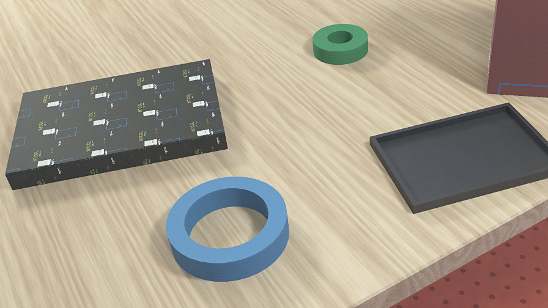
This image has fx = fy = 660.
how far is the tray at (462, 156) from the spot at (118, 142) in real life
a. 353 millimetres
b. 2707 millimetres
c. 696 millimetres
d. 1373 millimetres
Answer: a.
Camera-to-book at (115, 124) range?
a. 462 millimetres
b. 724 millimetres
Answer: b.
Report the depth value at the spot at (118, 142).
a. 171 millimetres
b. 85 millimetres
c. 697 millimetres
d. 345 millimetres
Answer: c.
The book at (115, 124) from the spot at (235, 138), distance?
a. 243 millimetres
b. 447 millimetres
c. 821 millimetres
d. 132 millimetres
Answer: d.
